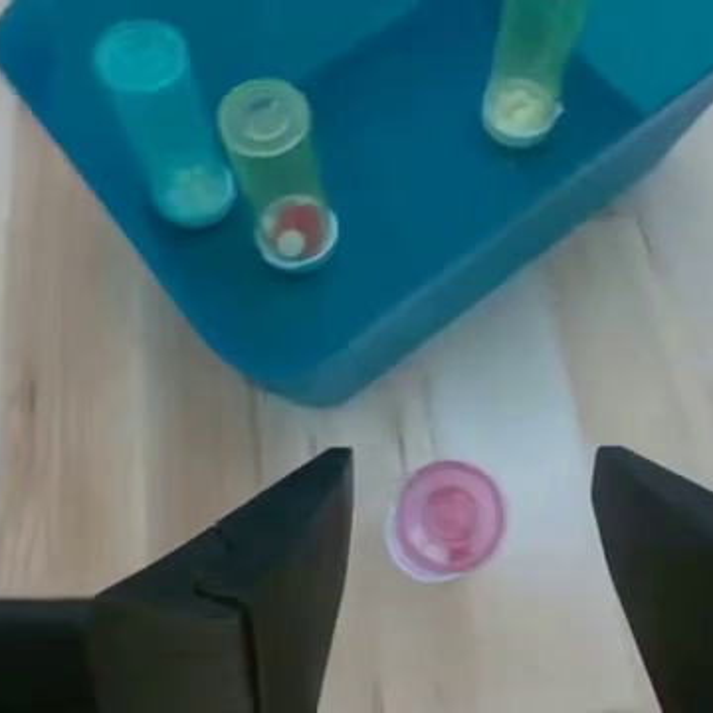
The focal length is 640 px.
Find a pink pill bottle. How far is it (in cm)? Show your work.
Position in the image: (448, 519)
Opposite edges: (448, 460), (448, 575)
Span in pixels = 575 - 460 = 115 px
Real span: about 2.3 cm
Depth = focal length * real span / span in pixels = 640 * 2.3 / 115 = 12.8 cm
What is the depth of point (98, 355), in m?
0.200
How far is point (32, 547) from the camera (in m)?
0.181
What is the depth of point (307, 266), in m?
0.203
